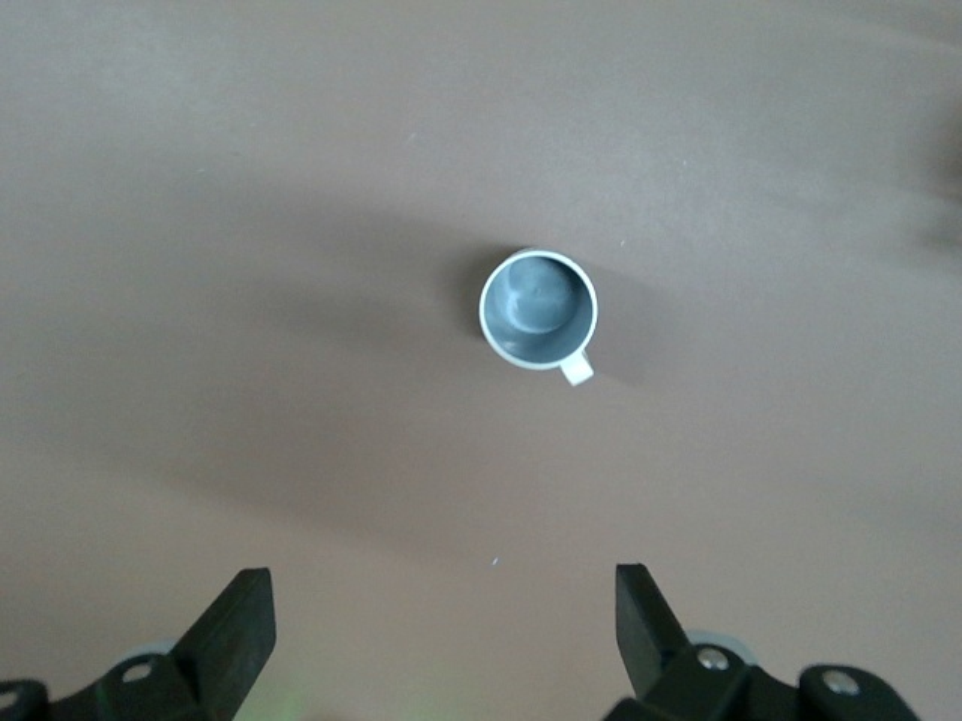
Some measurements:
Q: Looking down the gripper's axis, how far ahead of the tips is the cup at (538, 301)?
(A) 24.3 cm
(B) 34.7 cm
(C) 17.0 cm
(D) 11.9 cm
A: (B)
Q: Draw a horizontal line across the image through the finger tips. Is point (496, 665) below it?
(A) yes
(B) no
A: (A)
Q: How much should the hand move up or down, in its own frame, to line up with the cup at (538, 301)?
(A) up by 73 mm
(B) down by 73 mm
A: (A)
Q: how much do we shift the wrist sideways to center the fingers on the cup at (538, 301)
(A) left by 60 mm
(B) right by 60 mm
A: (B)
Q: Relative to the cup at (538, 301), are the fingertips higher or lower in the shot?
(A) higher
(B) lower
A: (B)
